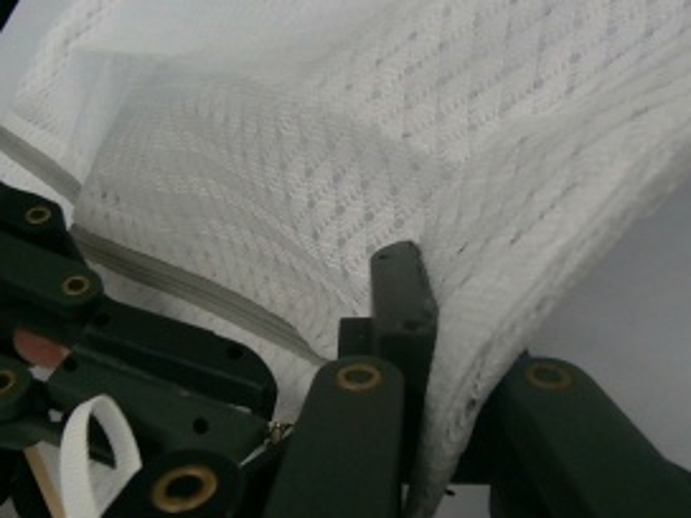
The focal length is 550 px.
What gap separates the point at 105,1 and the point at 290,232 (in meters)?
0.24

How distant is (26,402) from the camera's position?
4.21 inches

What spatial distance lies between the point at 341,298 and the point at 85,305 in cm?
6.3

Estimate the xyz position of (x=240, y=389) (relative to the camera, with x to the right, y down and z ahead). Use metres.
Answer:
(-0.017, 0.021, 0.090)

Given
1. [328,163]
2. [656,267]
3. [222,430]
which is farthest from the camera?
[328,163]

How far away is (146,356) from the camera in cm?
9.2

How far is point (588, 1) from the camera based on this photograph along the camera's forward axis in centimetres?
11.7

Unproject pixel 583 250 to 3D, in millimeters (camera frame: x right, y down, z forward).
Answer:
(36, -1, 81)

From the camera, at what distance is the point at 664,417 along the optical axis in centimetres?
11.1

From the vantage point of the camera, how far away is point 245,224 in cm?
17.7

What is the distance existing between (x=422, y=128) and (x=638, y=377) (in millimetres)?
78

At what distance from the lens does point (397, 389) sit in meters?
0.07

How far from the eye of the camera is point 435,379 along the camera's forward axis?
0.257 feet

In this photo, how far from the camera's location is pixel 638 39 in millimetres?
105

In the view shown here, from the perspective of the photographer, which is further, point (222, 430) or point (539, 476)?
point (222, 430)

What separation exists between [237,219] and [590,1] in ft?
0.38

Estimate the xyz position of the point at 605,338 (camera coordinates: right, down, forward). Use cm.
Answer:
(5.9, 1.8, 12.1)

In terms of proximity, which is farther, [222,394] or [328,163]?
[328,163]

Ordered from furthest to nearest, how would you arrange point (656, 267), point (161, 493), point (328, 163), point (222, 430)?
point (328, 163)
point (656, 267)
point (222, 430)
point (161, 493)

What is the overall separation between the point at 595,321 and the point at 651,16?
65mm

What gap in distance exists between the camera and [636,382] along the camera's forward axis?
0.379 ft

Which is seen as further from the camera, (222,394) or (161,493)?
(222,394)

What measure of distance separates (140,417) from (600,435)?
0.240ft
